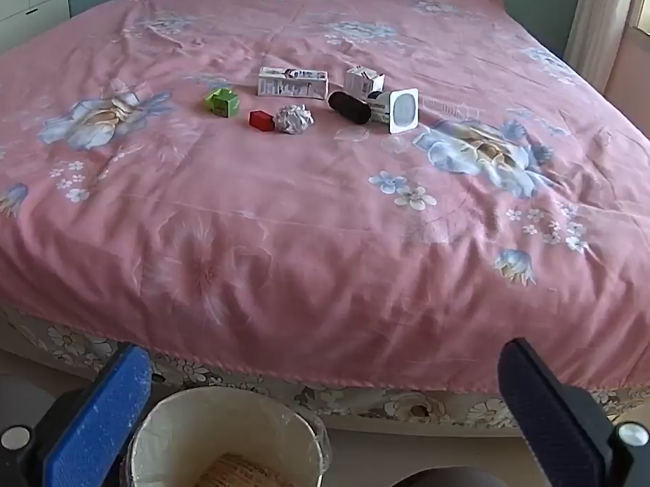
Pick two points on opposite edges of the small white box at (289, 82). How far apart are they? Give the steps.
Actual size ≈ 12.1 cm
Opposite edges: (257, 80), (328, 85)
Size in the image = √((328 − 257)² + (85 − 80)²) = 71 px
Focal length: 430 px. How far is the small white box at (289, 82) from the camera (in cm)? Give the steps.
Distance from the camera = focal length × actual size ÷ size in the image = 430 × 12.1 ÷ 71 = 73.3 cm
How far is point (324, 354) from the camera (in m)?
0.450
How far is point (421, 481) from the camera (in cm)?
34.5
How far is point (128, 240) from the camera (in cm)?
44.3
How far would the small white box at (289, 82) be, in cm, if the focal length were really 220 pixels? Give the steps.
Distance from the camera = focal length × actual size ÷ size in the image = 220 × 12.1 ÷ 71 = 37.5 cm
